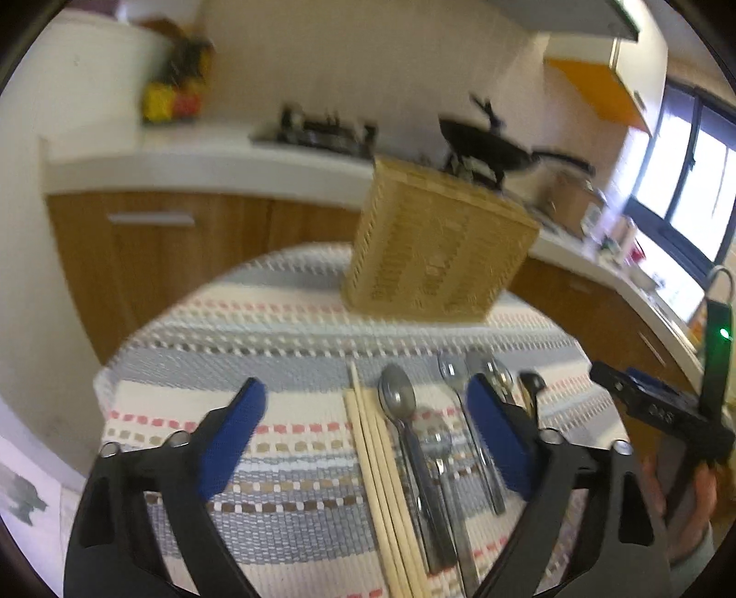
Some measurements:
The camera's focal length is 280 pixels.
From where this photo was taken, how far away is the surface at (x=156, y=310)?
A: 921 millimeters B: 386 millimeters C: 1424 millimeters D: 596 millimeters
B
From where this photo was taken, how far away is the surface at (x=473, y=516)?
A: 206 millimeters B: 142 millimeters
B
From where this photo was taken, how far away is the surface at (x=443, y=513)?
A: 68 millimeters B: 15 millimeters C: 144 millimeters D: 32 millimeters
C
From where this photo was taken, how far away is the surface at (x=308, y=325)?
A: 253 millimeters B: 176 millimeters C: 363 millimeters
A
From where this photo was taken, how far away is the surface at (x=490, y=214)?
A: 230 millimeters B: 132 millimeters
A
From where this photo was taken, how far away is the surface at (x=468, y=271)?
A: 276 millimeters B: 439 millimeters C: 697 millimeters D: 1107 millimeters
A
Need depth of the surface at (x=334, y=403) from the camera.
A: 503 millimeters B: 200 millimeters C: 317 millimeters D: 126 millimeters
B
